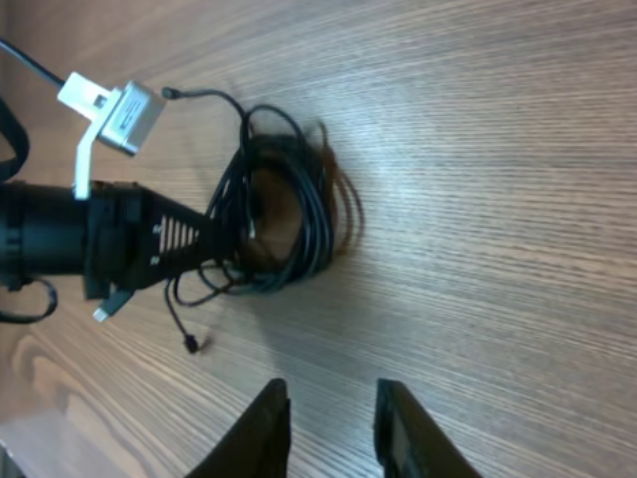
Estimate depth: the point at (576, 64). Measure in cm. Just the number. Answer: 19.3
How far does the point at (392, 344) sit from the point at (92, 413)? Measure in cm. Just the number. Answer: 42.8
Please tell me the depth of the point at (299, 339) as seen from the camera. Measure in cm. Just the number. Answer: 30.4
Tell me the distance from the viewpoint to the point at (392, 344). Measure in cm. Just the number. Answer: 25.5
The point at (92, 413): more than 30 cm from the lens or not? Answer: Yes.
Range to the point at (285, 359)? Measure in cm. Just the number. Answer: 31.3
